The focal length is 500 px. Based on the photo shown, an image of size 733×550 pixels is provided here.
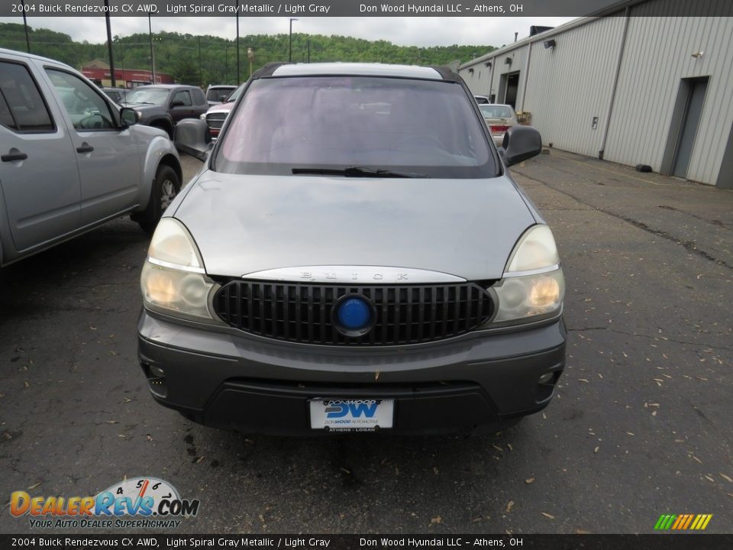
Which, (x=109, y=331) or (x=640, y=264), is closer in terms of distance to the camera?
(x=109, y=331)

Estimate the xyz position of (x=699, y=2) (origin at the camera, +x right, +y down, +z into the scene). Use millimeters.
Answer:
(7801, -6386, 11719)

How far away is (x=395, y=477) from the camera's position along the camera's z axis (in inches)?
91.0

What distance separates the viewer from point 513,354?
194cm

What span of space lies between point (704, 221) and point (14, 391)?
29.1ft

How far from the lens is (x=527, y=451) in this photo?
2.51 meters

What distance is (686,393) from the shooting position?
3070 mm

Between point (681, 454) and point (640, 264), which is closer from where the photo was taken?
point (681, 454)

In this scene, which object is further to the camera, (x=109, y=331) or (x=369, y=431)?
(x=109, y=331)

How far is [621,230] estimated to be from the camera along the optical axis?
720cm

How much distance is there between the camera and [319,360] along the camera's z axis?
1.89 meters

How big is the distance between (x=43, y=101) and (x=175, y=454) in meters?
3.30

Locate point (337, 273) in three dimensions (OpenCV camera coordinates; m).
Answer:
(-0.11, -0.01, 1.89)

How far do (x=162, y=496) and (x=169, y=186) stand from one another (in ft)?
16.5

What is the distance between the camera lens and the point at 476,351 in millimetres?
1928

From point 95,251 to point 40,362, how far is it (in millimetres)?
2667

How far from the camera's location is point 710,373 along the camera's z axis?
3.31 meters

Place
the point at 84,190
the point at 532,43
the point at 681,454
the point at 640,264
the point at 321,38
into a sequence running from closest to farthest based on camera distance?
1. the point at 681,454
2. the point at 84,190
3. the point at 640,264
4. the point at 532,43
5. the point at 321,38

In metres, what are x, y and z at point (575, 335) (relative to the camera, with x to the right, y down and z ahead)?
(1.60, 0.46, 3.82)

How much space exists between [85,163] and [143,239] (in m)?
1.84

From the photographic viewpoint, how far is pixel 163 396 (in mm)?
2039

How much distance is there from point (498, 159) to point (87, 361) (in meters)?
2.90

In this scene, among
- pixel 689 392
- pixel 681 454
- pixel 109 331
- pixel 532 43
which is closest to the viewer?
pixel 681 454
